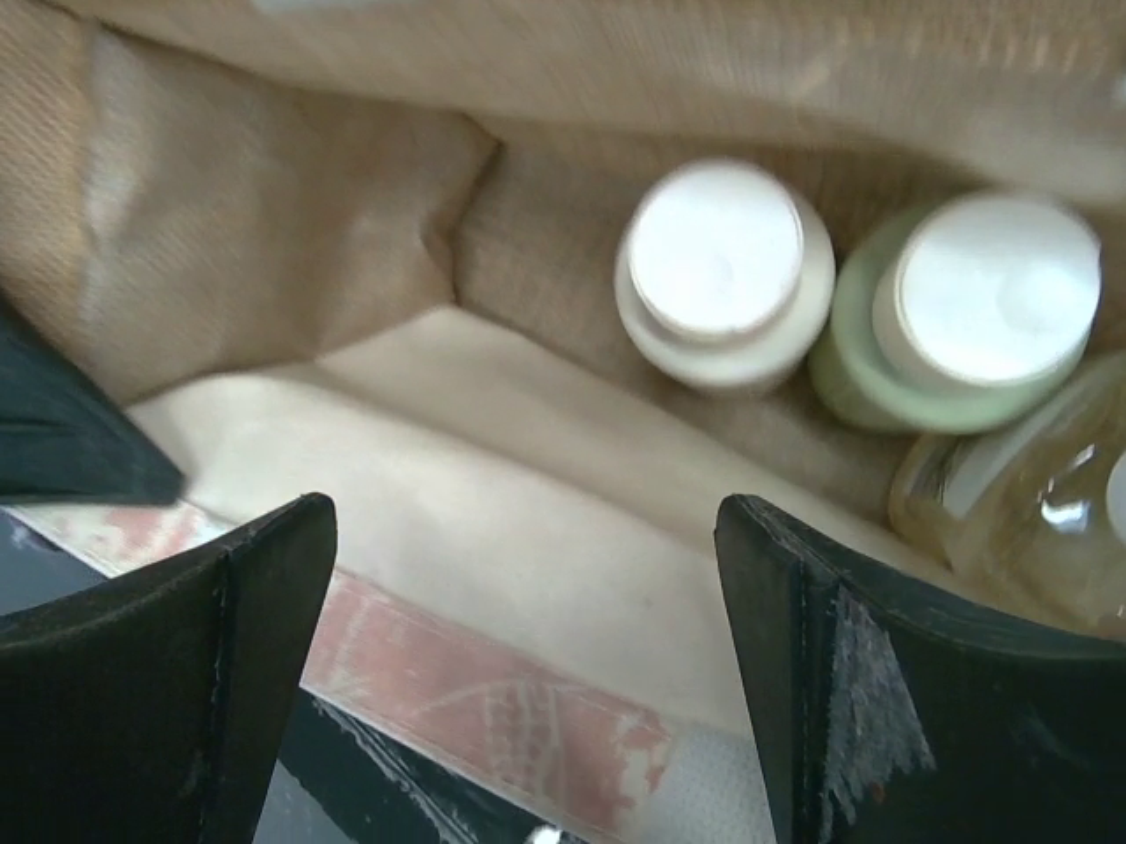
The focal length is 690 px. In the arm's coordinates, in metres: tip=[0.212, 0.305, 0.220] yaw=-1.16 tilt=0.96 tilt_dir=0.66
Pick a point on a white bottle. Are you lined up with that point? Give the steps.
White bottle: pixel (725, 271)
Going straight down, the gripper lands at: (593, 493)
Gap right in the picture ≈ 0.038 m
Gap up in the picture ≈ 0.061 m
Picture right, in the arm's axes = (cos(yaw), sin(yaw)) = (cos(-1.16), sin(-1.16)) = (0.399, -0.917)
Picture up, in the arm's axes = (-sin(yaw), cos(yaw)) = (0.917, 0.399)
Move = gap right * picture right + gap up * picture up = 0.038 * (0.399, -0.917) + 0.061 * (0.917, 0.399) = (0.071, -0.011) m
New position = tip + move = (0.212, 0.305) + (0.071, -0.011) = (0.283, 0.294) m
Distance to move = sqrt(0.071^2 + (-0.011)^2) = 0.072 m
Lined up (within 0.02 m)? 0.072 >= 0.02, so no
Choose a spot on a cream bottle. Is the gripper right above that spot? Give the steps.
Cream bottle: pixel (968, 303)
Going straight down, the gripper lands at: (593, 493)
Gap right in the picture ≈ 0.098 m
Gap up in the picture ≈ 0.049 m
Picture right, in the arm's axes = (cos(yaw), sin(yaw)) = (cos(-1.16), sin(-1.16)) = (0.399, -0.917)
Picture up, in the arm's axes = (-sin(yaw), cos(yaw)) = (0.917, 0.399)
Move = gap right * picture right + gap up * picture up = 0.098 * (0.399, -0.917) + 0.049 * (0.917, 0.399) = (0.084, -0.070) m
New position = tip + move = (0.212, 0.305) + (0.084, -0.070) = (0.296, 0.235) m
Distance to move = sqrt(0.084^2 + (-0.070)^2) = 0.109 m
Lined up (within 0.02 m)? 0.109 >= 0.02, so no
